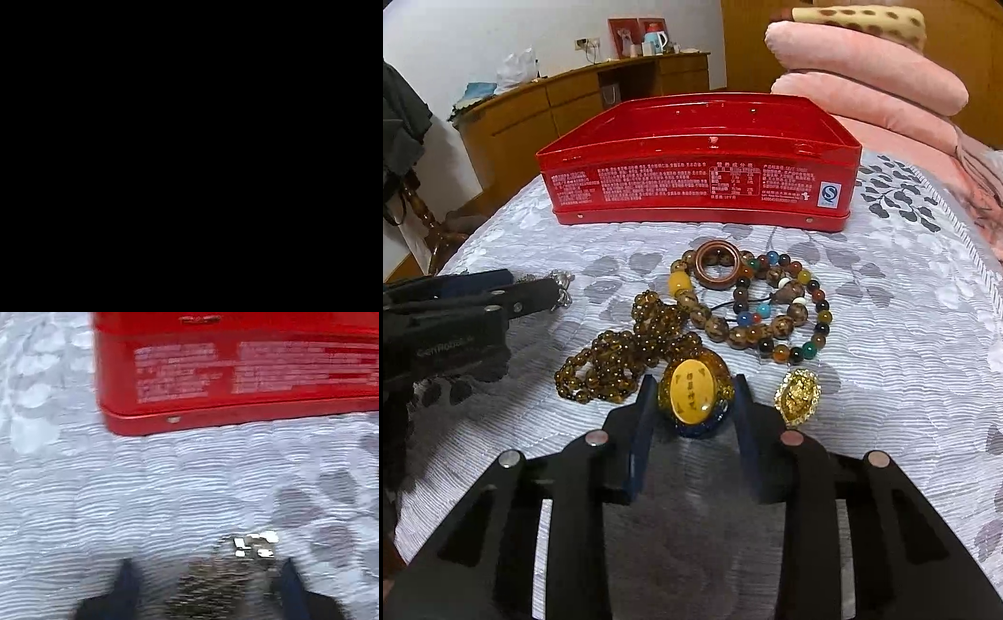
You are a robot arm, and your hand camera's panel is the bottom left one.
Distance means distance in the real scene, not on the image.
1. distance pixel (228, 373) and pixel (280, 429)
45 mm
2. What is the depth value of pixel (280, 429)?
180 mm
3. Can you see whether pixel (45, 403) or pixel (11, 560) is farther from the camera?
pixel (45, 403)
4. Measure how far pixel (297, 325) and pixel (45, 403) are from each other.
134 mm
5. Which one's nearer, pixel (20, 554) or pixel (228, 373)?
pixel (20, 554)
6. How far does the camera sit from pixel (375, 572)?
128 mm
7. How far into the scene is pixel (297, 325), counting from the camera?
140 mm
